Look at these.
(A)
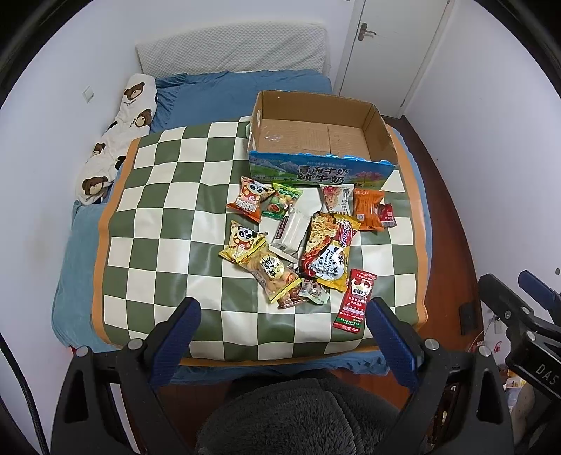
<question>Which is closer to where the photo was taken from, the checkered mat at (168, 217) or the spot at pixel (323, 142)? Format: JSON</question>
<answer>{"result": "checkered mat at (168, 217)"}</answer>
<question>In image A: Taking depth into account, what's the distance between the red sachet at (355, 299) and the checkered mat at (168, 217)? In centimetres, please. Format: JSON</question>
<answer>{"result_cm": 43.5}</answer>
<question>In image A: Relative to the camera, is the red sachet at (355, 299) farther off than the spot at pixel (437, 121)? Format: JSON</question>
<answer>{"result": false}</answer>
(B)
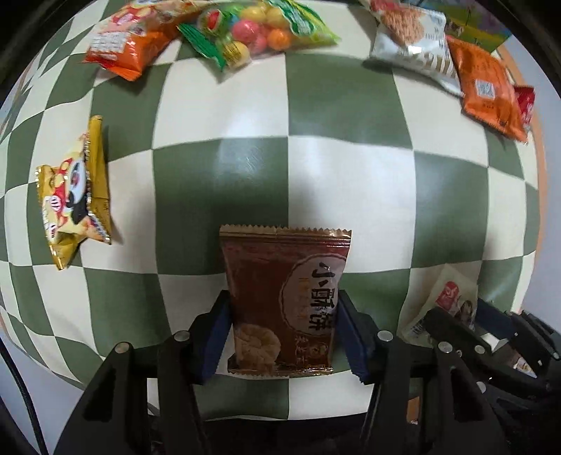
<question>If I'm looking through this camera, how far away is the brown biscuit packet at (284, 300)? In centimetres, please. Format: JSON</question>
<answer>{"result_cm": 9.8}</answer>
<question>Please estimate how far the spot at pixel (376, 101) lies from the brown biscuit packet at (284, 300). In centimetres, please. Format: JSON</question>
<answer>{"result_cm": 13.9}</answer>
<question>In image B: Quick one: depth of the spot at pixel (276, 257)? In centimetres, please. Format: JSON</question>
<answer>{"result_cm": 9.4}</answer>
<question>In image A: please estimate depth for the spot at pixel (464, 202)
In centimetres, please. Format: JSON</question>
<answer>{"result_cm": 133.6}</answer>
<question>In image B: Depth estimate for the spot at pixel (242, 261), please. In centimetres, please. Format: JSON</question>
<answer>{"result_cm": 9.6}</answer>
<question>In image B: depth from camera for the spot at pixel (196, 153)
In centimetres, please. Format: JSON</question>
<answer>{"result_cm": 12.2}</answer>
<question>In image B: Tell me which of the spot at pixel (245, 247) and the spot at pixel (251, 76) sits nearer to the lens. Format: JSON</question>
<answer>{"result": "spot at pixel (245, 247)"}</answer>
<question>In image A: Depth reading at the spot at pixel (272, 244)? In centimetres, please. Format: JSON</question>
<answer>{"result_cm": 43.3}</answer>
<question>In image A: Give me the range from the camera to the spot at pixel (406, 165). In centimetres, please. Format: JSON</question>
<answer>{"result_cm": 52.4}</answer>
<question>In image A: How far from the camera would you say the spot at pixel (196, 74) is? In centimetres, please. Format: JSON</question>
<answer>{"result_cm": 119.4}</answer>
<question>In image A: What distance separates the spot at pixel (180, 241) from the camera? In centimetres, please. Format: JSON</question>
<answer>{"result_cm": 42.8}</answer>
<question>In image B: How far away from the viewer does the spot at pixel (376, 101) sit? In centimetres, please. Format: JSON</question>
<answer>{"result_cm": 12.0}</answer>
